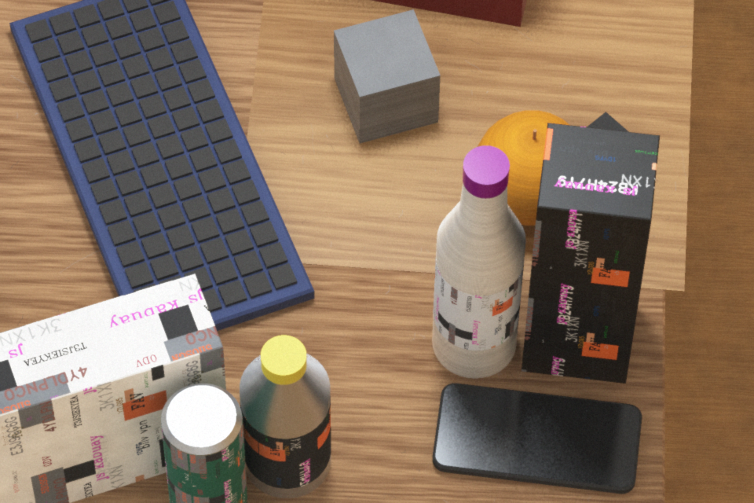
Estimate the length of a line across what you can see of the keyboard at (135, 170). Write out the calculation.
Real span ≈ 13.0 cm
Opposite edges: (78, 194), (241, 128)
Span in the image = √((241 − 78)² + (194 − 128)²) = 176 px
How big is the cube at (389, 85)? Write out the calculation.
Real span ≈ 8.5 cm
Opposite edges: (372, 20), (402, 131)
Span in the image = √((402 − 372)² + (131 − 20)²) = 115 px
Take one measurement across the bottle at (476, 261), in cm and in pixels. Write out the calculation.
Real span ≈ 5.9 cm
Opposite edges: (436, 258), (523, 265)
Span in the image = √((523 − 436)² + (265 − 258)²) = 87 px
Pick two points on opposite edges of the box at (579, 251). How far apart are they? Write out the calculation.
Real span ≈ 7.4 cm
Opposite edges: (533, 247), (645, 259)
Span in the image = √((645 − 533)² + (259 − 247)²) = 113 px
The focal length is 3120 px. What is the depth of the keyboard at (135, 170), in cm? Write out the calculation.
Distance = focal length × real span / span in the image = 3120 × 13.0 / 176 = 230.5 cm
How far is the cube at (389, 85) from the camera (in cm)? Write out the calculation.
Distance = focal length × real span / span in the image = 3120 × 8.5 / 115 = 230.6 cm
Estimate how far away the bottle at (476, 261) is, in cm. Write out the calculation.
Distance = focal length × real span / span in the image = 3120 × 5.9 / 87 = 211.6 cm
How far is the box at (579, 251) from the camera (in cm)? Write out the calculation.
Distance = focal length × real span / span in the image = 3120 × 7.4 / 113 = 204.3 cm
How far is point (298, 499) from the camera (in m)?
2.15
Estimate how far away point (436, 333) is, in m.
2.19
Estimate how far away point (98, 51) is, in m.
2.33
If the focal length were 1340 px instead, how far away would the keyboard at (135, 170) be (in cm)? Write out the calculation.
Distance = focal length × real span / span in the image = 1340 × 13.0 / 176 = 99.0 cm
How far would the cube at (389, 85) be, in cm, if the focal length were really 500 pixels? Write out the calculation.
Distance = focal length × real span / span in the image = 500 × 8.5 / 115 = 37.0 cm
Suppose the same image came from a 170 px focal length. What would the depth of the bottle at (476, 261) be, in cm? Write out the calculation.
Distance = focal length × real span / span in the image = 170 × 5.9 / 87 = 11.5 cm
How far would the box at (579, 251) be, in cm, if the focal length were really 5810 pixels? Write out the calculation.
Distance = focal length × real span / span in the image = 5810 × 7.4 / 113 = 380.5 cm
